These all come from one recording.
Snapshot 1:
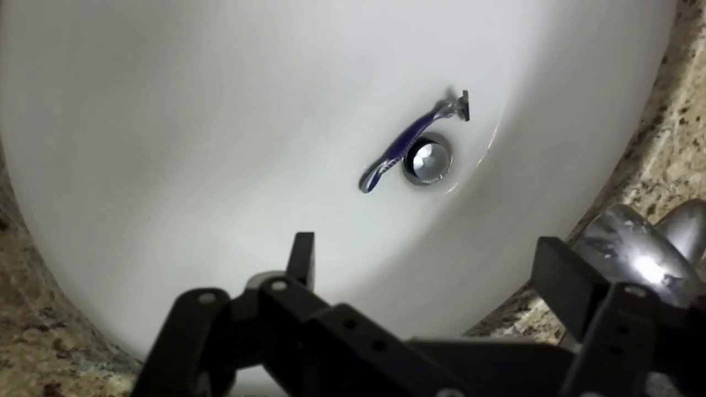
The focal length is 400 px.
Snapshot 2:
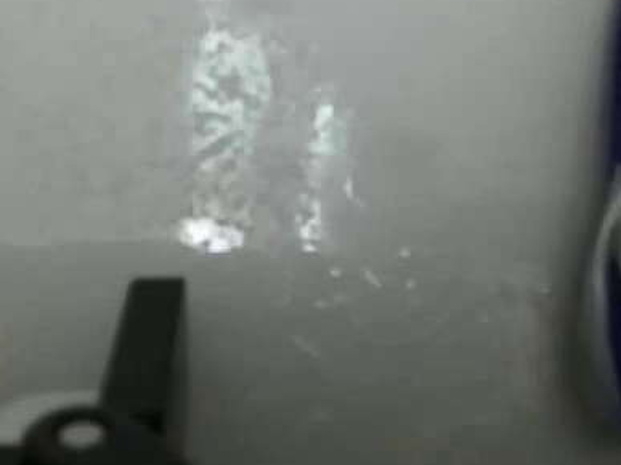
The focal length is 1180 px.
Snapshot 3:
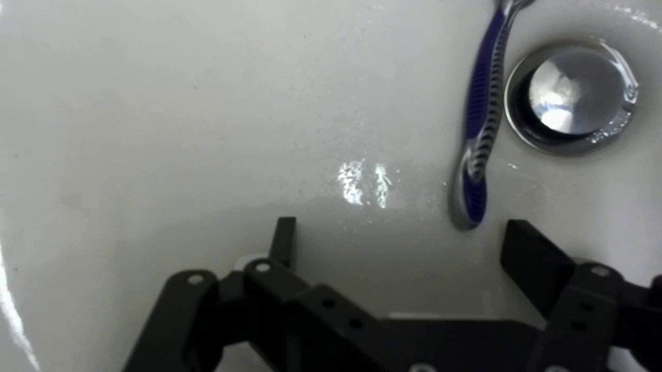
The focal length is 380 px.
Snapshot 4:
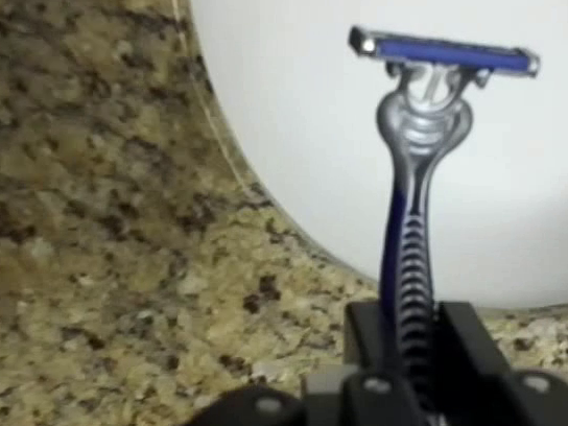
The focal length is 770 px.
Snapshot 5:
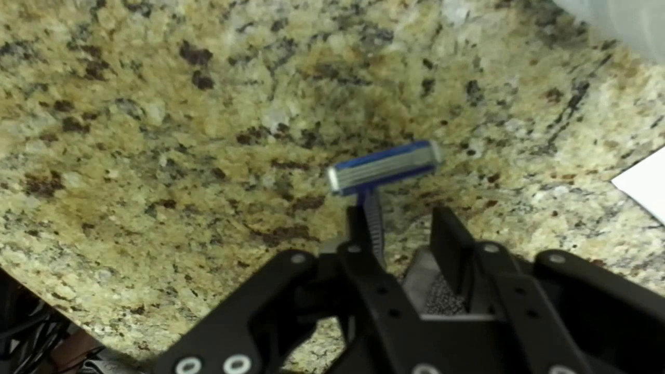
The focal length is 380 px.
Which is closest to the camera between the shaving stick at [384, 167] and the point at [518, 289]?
the point at [518, 289]
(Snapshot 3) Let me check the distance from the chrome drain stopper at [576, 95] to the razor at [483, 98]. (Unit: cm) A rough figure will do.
4 cm
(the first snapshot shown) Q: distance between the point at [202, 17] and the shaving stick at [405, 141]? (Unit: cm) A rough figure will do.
19 cm
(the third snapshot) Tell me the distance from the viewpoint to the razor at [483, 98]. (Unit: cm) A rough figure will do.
15 cm
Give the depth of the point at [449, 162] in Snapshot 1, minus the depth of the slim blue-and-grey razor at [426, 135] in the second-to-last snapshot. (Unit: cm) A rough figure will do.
22 cm
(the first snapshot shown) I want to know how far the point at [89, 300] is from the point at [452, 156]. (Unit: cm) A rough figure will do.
31 cm
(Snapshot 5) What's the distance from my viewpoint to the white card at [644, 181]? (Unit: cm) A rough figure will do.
18 cm
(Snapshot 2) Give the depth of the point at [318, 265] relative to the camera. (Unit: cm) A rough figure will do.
16 cm
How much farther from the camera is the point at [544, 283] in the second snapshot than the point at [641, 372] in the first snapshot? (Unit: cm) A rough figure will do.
8 cm
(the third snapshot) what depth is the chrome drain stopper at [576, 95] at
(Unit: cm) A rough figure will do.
15 cm
